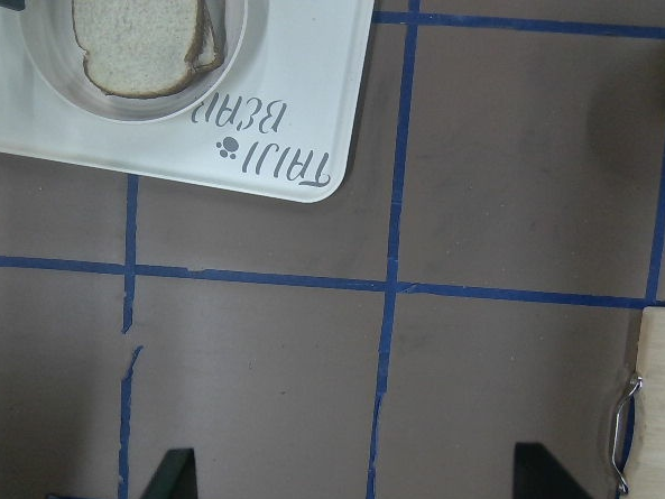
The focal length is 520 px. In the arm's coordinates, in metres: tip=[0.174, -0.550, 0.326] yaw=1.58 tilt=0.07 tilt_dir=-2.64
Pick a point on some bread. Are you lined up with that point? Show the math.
Bread: at (147, 47)
Spot straight below the gripper: (339, 314)
Error right in the image ≈ -0.161 m
Error up in the image ≈ 0.237 m
Image right, in the arm's axes = (cos(yaw), sin(yaw)) = (cos(1.58), sin(1.58)) = (-0.009, 1.000)
Image up, in the arm's axes = (-sin(yaw), cos(yaw)) = (-1.000, -0.009)
Move = error right × image right + error up × image up = -0.161 × (-0.009, 1.000) + 0.237 × (-1.000, -0.009) = (-0.236, -0.163) m
Target = tip + move = (0.174, -0.550) + (-0.236, -0.163) = (-0.062, -0.713) m
Length of the move = √((-0.236)² + (-0.163)²) = 0.287 m
Lined up (within 0.02 m)? 0.287 ≥ 0.02, so no
